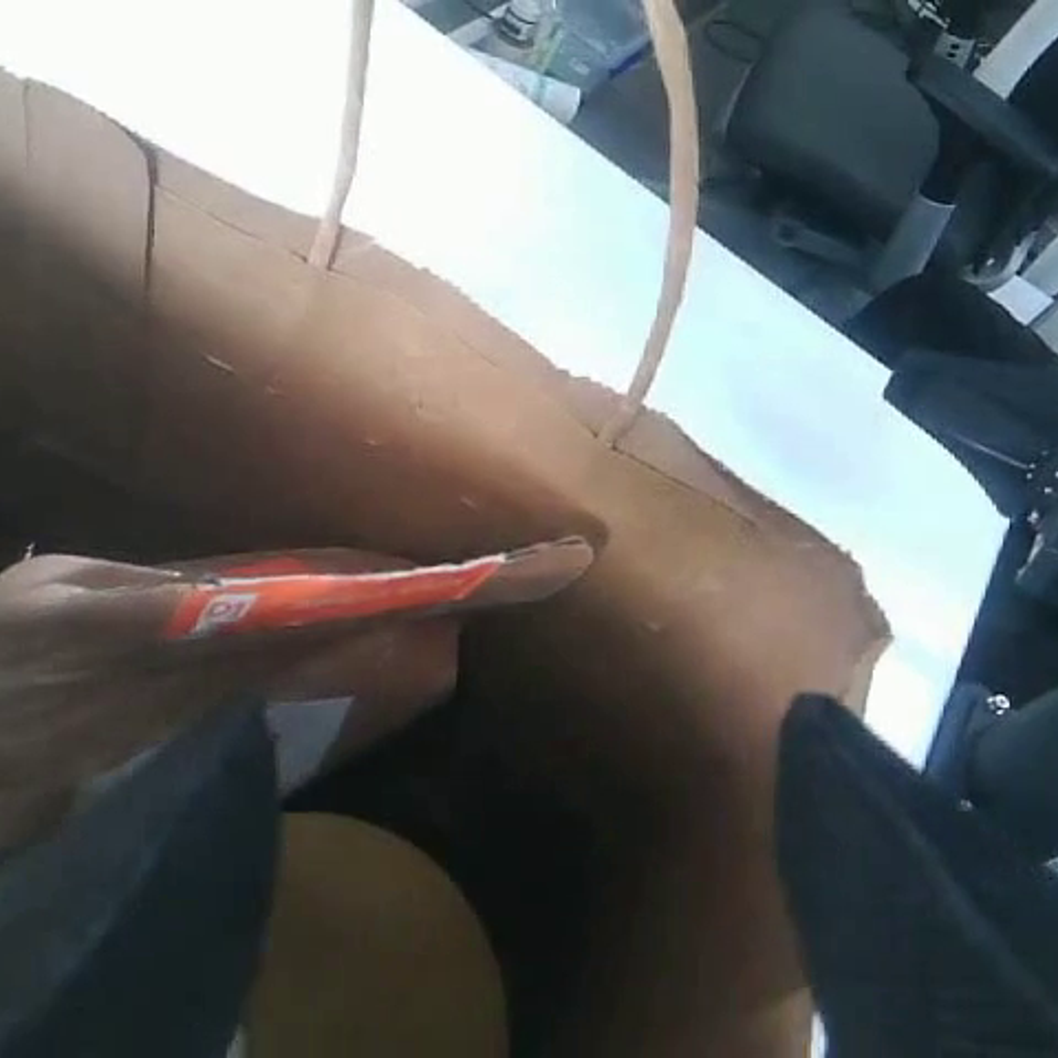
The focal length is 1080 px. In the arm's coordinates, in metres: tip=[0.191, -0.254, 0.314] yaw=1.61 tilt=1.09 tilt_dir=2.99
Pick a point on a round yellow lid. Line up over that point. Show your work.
Round yellow lid: at (364, 948)
Going straight down, the gripper lands at: (304, 1043)
Offset right in the picture ≈ 0.011 m
Offset up in the picture ≈ 0.019 m
Picture right, in the arm's axes = (cos(yaw), sin(yaw)) = (cos(1.61), sin(1.61)) = (-0.039, 0.999)
Picture up, in the arm's axes = (-sin(yaw), cos(yaw)) = (-0.999, -0.039)
Move = offset right · picture right + offset up · picture up = 0.011 · (-0.039, 0.999) + 0.019 · (-0.999, -0.039) = (-0.019, 0.010) m
Target = tip + move = (0.191, -0.254) + (-0.019, 0.010) = (0.172, -0.244) m
Distance to move = √((-0.019)² + 0.010²) = 0.021 m
Already lined up (within 0.02 m)? 0.021 ≥ 0.02, so no
